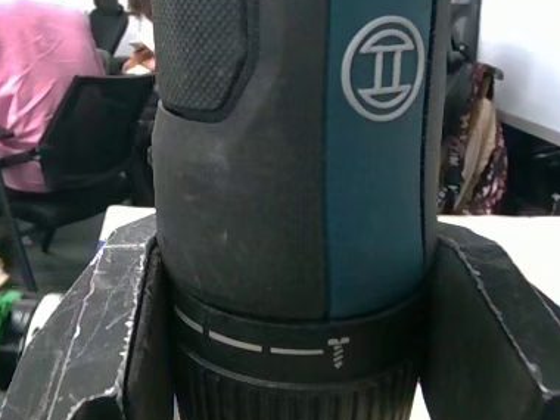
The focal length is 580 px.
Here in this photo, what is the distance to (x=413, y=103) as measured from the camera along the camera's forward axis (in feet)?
0.218

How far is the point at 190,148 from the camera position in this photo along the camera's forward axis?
6.7 cm

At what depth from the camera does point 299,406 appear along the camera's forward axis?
77mm

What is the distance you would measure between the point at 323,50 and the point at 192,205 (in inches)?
0.94

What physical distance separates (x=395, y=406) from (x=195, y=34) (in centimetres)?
5.8

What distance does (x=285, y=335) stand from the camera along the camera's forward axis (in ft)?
0.236

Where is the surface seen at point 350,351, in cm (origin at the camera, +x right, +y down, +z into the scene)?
(0.9, 1.8, 7.5)

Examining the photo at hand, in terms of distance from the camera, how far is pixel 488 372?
0.068 meters

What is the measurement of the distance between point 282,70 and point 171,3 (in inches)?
0.59

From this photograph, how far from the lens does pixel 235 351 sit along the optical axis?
0.074 meters

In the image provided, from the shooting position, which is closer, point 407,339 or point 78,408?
point 78,408

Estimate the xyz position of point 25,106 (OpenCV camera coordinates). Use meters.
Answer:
(-0.661, -0.267, 1.456)

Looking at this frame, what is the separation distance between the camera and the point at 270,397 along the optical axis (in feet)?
0.250

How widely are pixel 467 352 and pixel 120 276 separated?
4.3 centimetres

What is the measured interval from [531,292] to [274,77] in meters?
0.040

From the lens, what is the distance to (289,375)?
2.93 inches

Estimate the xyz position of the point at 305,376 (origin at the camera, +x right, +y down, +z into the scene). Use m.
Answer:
(0.003, 0.021, 0.075)

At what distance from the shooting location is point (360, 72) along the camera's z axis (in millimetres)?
62
